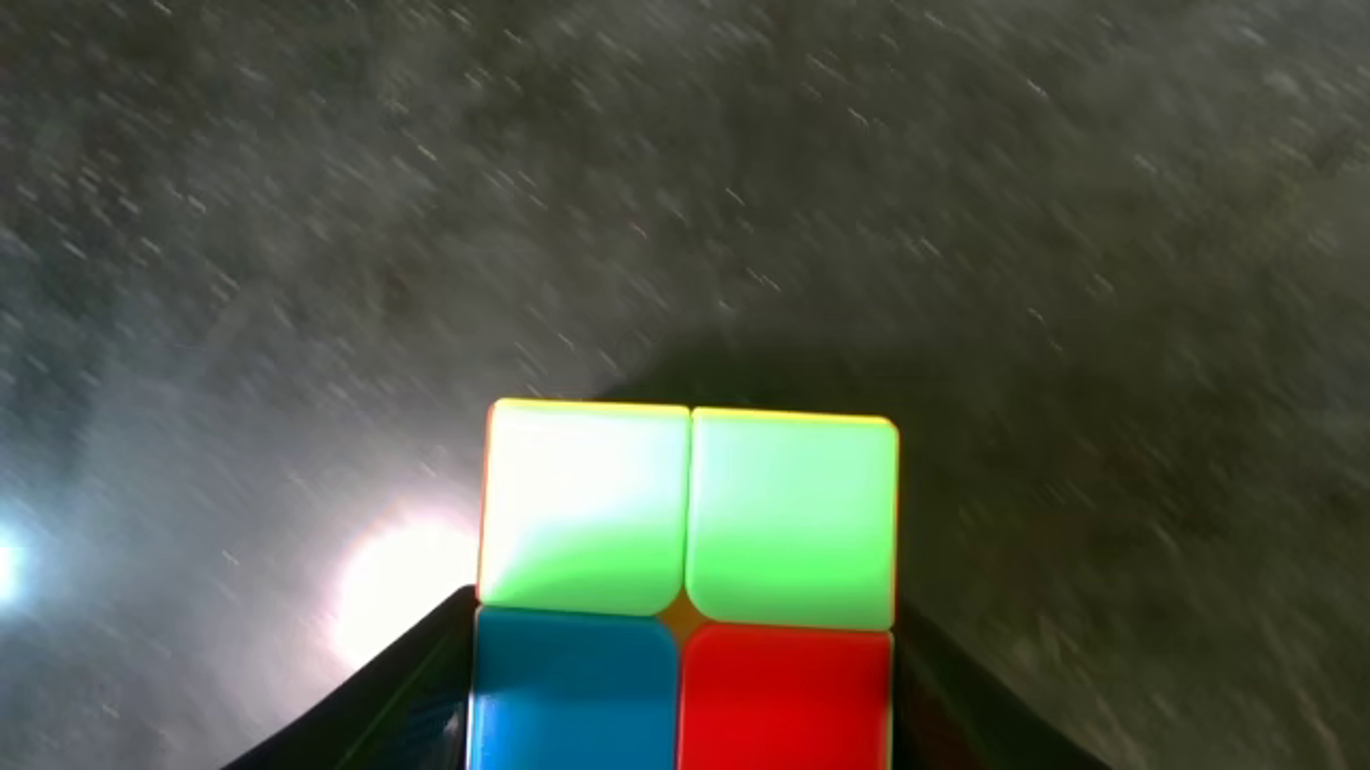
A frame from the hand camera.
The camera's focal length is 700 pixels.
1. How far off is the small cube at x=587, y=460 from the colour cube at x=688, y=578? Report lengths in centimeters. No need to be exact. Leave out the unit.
2
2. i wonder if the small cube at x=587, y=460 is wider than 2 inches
no
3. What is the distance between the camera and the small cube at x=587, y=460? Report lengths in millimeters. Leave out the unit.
87
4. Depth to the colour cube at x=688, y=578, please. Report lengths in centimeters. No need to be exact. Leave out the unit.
8
